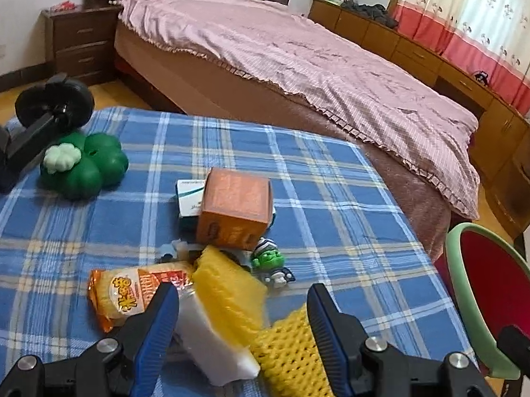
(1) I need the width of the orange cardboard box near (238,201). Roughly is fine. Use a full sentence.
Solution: The orange cardboard box near (238,201) has a width of 50 millimetres.
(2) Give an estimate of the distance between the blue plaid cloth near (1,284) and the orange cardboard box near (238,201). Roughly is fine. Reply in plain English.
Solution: Straight-line distance, the blue plaid cloth near (1,284) to the orange cardboard box near (238,201): 208 millimetres.
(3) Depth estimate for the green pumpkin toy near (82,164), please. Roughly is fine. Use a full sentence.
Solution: By my estimate, the green pumpkin toy near (82,164) is 243 millimetres from the camera.
